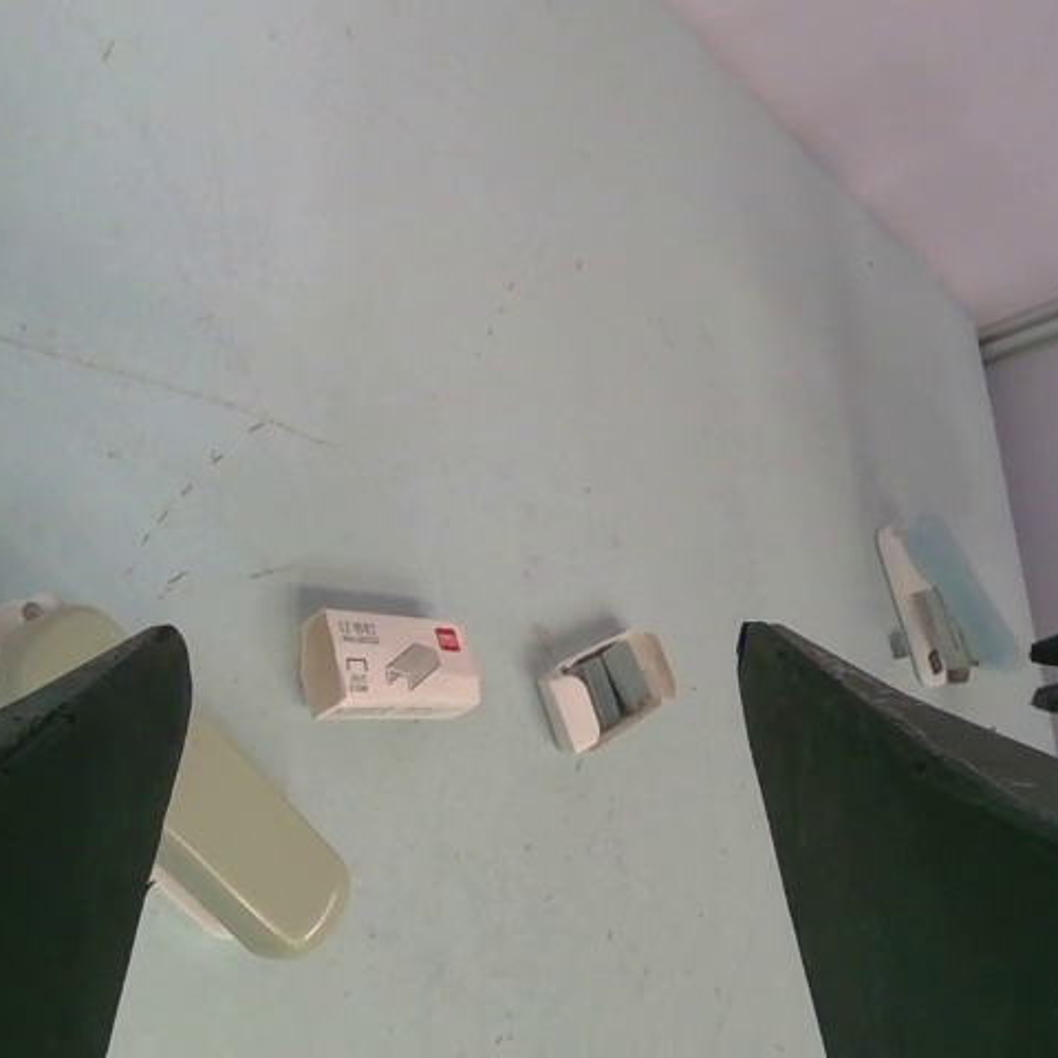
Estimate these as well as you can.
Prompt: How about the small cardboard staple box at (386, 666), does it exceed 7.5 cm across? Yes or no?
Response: No.

